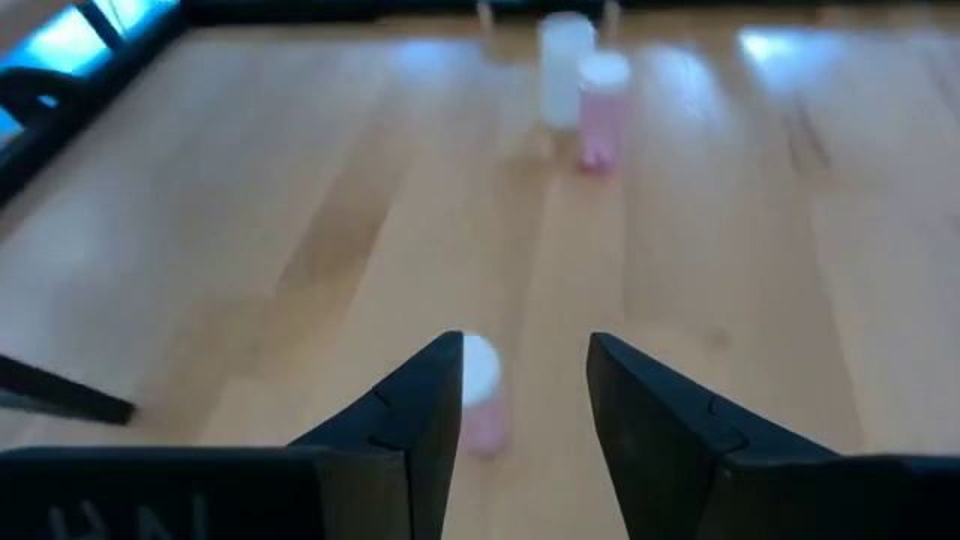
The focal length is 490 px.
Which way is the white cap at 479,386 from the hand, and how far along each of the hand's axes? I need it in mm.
Left: 12 mm / down: 33 mm / forward: 39 mm
